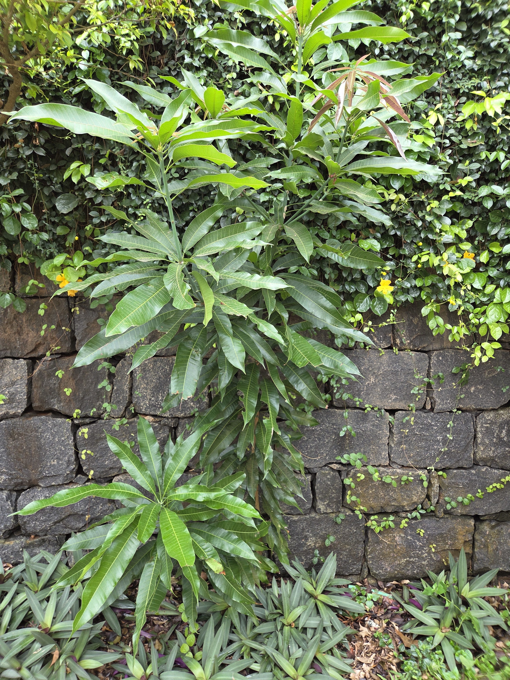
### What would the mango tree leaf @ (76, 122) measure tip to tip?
271 millimetres.

